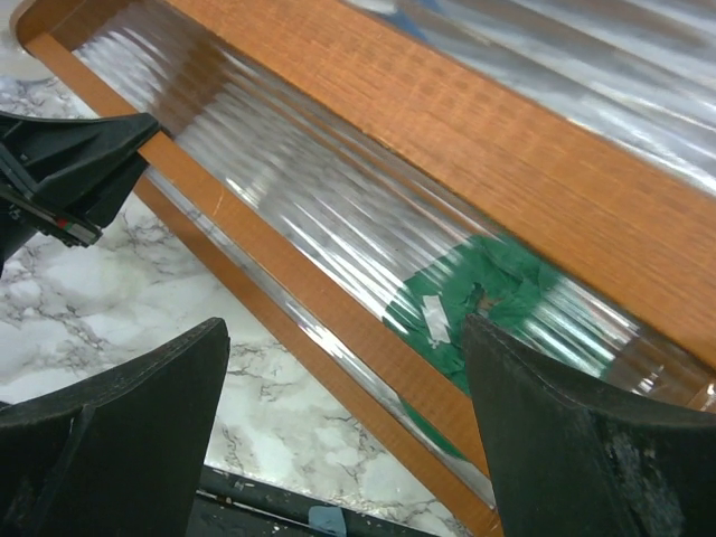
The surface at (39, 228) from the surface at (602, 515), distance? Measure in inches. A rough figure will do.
12
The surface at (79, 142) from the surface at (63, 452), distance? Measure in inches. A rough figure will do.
10
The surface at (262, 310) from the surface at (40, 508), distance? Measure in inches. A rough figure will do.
12
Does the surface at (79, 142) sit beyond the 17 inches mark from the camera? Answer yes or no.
No
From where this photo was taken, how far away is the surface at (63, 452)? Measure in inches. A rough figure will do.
3
